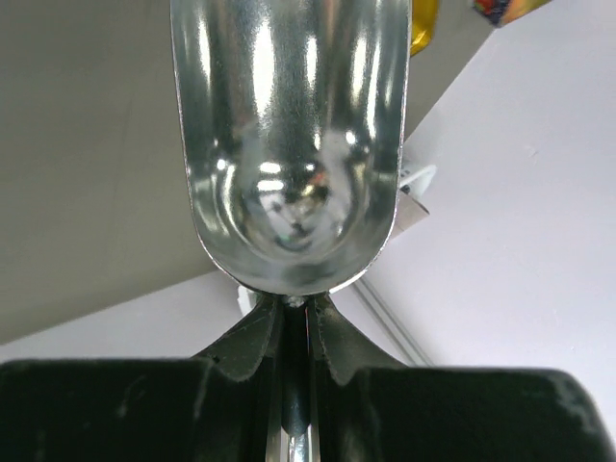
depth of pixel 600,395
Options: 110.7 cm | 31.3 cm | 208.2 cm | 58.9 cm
58.9 cm
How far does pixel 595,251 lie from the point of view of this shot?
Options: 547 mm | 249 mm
547 mm
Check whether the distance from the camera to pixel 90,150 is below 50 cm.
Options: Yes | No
Yes
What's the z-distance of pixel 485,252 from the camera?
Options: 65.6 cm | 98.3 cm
65.6 cm
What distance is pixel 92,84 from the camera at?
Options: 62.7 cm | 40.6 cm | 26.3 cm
26.3 cm
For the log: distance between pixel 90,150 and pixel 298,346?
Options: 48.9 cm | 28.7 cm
28.7 cm
